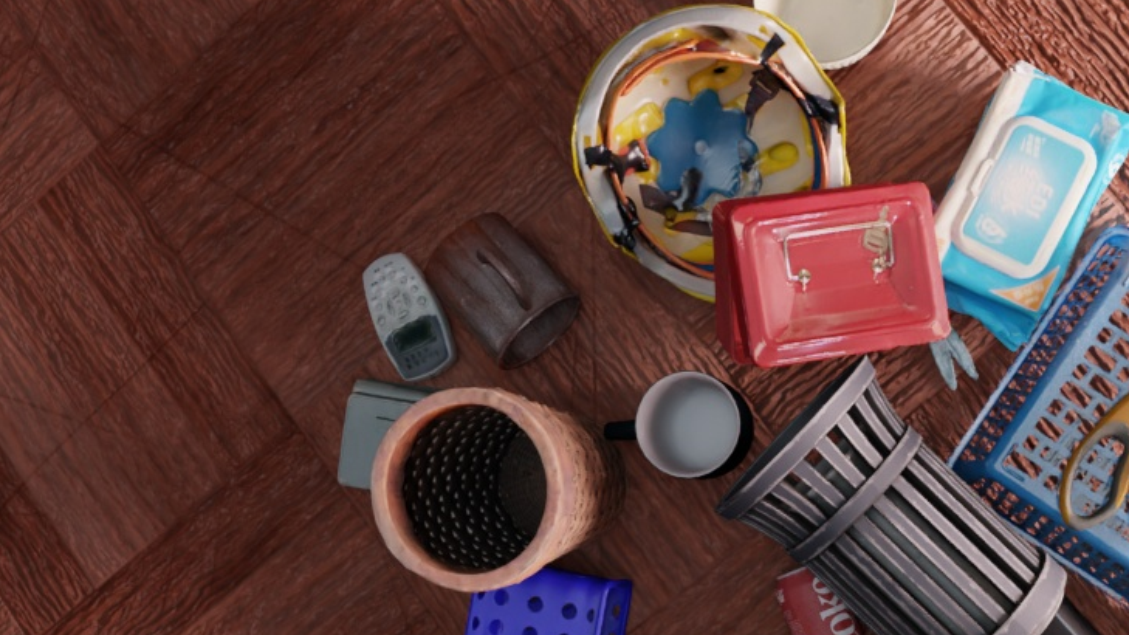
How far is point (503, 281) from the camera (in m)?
1.14
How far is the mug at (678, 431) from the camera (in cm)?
115.9
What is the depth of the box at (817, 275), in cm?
108.7
